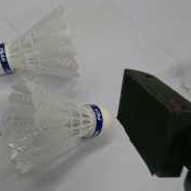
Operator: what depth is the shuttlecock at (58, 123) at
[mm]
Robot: 149 mm
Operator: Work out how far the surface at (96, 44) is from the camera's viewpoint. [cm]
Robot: 25.4 cm
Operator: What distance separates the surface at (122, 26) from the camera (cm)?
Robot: 27.7 cm
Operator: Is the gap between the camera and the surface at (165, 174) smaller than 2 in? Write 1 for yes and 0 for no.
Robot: 0
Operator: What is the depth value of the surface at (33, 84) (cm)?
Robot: 14.8 cm
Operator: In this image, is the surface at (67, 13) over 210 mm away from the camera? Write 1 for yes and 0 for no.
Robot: 1
